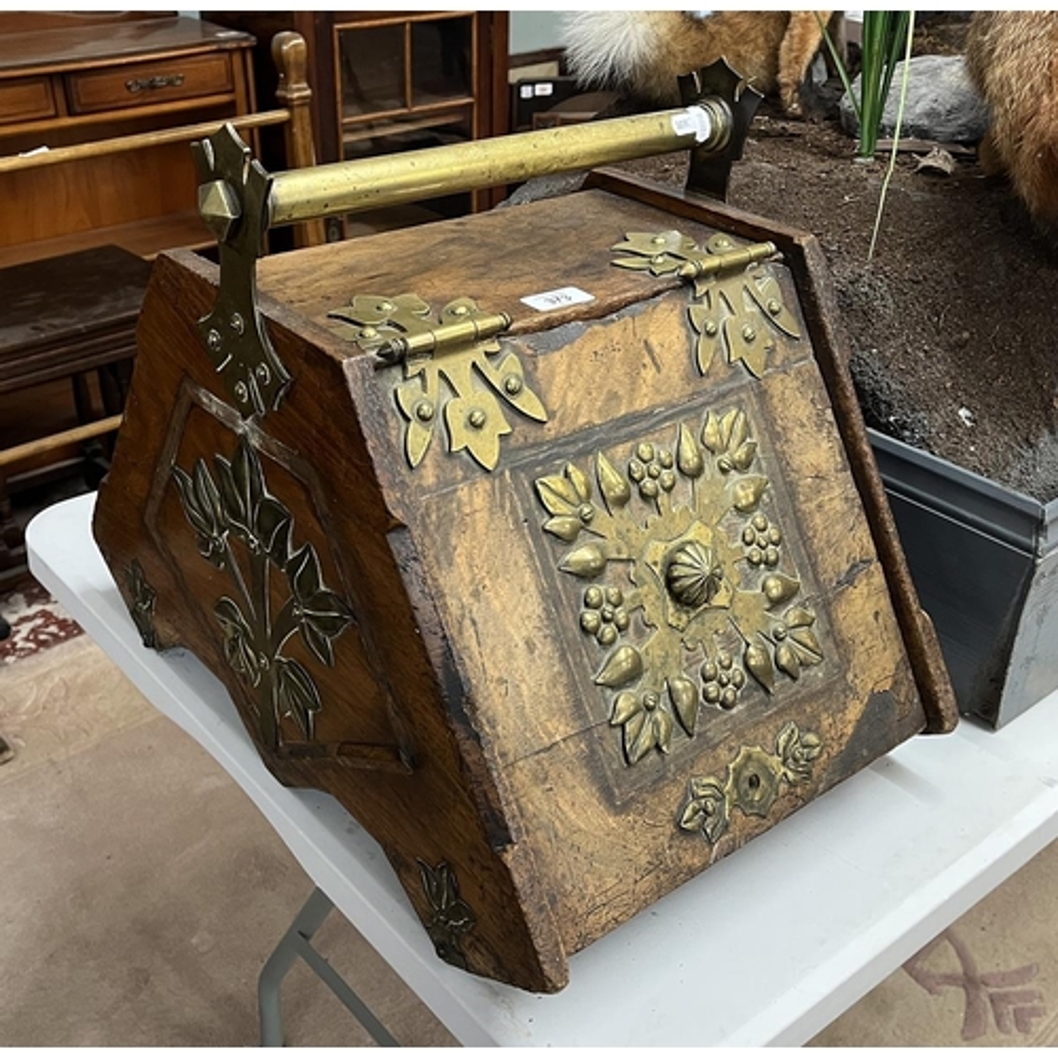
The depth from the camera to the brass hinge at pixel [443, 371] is 94 cm.
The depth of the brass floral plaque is 99 cm.
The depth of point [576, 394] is 98 cm.
